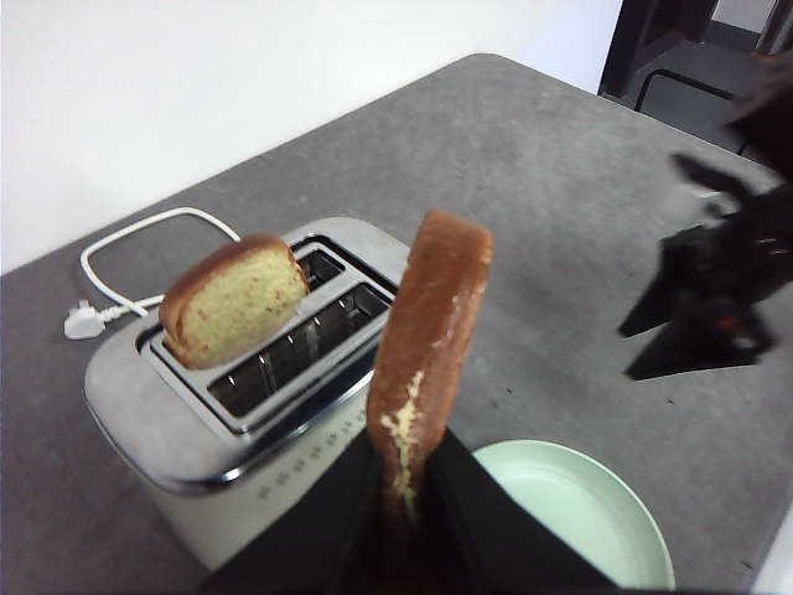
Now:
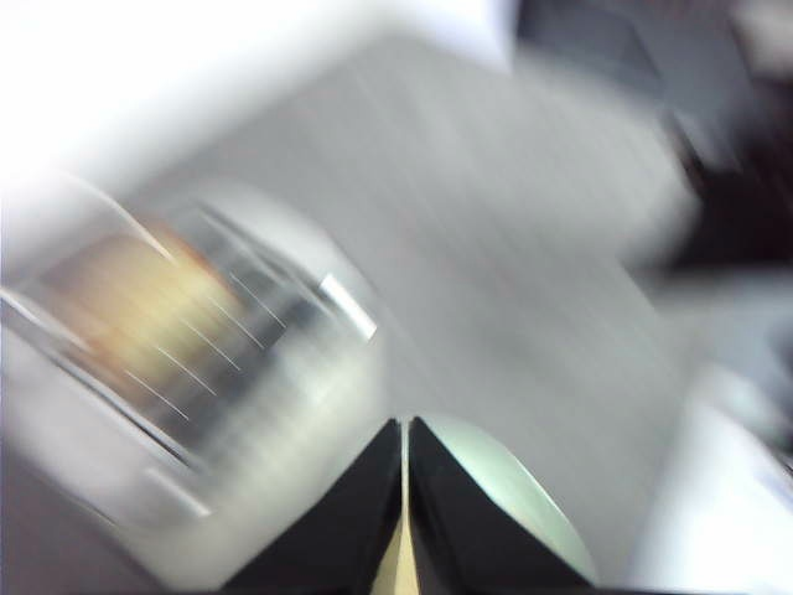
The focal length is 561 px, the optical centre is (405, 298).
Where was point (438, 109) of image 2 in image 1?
[535, 146]
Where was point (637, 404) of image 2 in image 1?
[741, 469]
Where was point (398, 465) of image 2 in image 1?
on the gripper
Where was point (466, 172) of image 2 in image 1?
[561, 209]
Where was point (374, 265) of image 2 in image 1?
hidden
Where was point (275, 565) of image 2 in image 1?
on the gripper
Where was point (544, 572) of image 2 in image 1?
on the gripper
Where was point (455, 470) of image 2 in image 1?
on the gripper
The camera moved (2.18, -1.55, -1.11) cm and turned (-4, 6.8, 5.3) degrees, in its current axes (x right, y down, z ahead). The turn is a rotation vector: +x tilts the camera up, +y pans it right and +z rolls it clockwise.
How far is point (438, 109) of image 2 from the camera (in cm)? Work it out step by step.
Same point in image 1: (535, 146)
Lens distortion: small
With the camera's turn undone = (535, 146) rotated by (4, -6.8, -5.3) degrees = (452, 98)
Parallax in x = 452 - 438 = 14 px
Pixels from centre = 452 - 405 = 47 px
Depth = (focal length * move right - pixels from centre * move ahead) / parallax = (561 * 2.18 - 47 * (-1.11)) / 14 = (1222.98 - (-52.17)) / 14 = 1275.15 / 14 = 91.1 cm
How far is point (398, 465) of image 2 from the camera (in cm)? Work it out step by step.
Same point in image 1: it moves with the camera, so can't triangulate
Depth ~ 10.2 cm
